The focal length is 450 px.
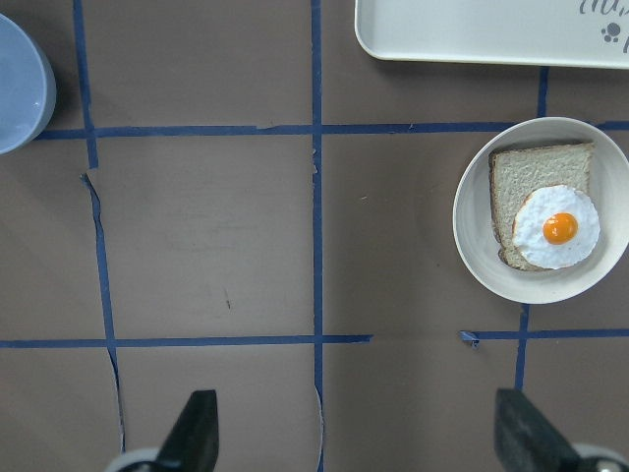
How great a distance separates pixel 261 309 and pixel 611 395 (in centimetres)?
43.8

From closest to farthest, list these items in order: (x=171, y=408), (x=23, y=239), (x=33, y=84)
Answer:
1. (x=33, y=84)
2. (x=23, y=239)
3. (x=171, y=408)

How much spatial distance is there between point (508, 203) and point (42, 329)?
54.1 cm

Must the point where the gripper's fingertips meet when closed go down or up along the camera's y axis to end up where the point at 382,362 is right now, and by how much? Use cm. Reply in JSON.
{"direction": "down", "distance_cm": 9.2}

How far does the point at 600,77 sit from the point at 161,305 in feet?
1.774

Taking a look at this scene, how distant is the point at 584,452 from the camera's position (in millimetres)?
567

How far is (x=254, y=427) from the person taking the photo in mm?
552

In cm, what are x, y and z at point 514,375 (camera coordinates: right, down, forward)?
(23.4, 16.8, 54.4)

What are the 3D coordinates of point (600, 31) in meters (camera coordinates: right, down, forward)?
(0.294, -0.212, 0.470)

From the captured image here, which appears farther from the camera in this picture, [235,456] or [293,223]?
[235,456]

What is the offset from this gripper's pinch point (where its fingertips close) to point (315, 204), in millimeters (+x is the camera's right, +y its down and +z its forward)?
(-15, -93, 340)

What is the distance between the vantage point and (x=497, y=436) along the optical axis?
0.476ft

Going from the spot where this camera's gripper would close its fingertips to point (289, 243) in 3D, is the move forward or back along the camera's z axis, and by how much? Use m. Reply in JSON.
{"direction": "forward", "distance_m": 0.348}

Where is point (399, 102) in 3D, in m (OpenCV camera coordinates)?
(0.085, -0.140, 0.481)

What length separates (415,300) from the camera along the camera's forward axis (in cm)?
52.4

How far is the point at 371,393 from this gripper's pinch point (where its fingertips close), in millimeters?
410

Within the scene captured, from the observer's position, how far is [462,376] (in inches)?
21.39

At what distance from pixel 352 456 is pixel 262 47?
1.597 feet

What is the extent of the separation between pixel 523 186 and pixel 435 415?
0.290 meters

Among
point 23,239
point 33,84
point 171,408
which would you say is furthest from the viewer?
point 171,408

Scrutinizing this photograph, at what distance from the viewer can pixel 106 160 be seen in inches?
19.20

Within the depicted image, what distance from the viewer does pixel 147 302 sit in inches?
20.42

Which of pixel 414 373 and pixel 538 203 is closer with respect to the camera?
pixel 538 203

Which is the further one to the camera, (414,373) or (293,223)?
(414,373)

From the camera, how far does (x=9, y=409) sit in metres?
0.542

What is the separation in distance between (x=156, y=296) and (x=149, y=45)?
0.885ft

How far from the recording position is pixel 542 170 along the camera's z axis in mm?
476
